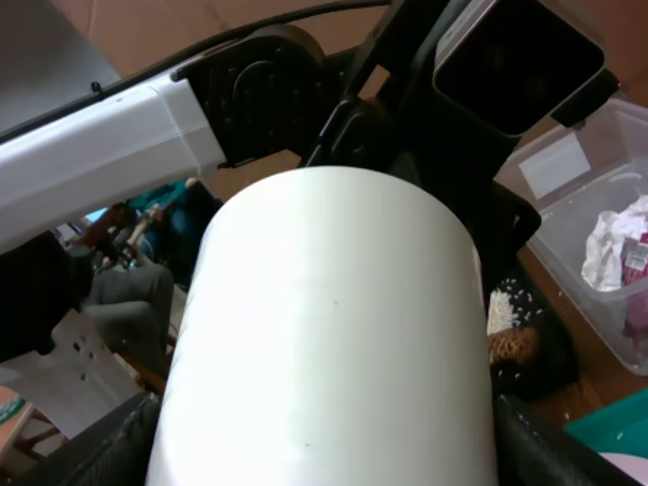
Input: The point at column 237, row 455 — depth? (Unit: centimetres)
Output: 7 cm
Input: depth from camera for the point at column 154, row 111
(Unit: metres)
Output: 0.24 m
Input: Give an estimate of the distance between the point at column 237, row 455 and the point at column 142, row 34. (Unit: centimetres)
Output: 84 cm
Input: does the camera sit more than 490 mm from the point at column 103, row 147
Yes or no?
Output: no
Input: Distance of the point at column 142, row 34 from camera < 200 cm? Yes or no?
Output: yes
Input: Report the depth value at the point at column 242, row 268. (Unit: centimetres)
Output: 9 cm
